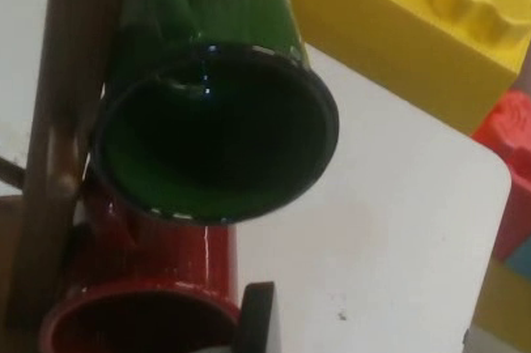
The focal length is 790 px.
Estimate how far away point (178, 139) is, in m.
0.340
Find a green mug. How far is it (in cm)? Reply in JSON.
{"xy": [219, 123], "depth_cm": 34.9}
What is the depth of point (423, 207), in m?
0.616
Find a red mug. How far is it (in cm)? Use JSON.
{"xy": [149, 284], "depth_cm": 34.4}
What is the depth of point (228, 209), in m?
0.316
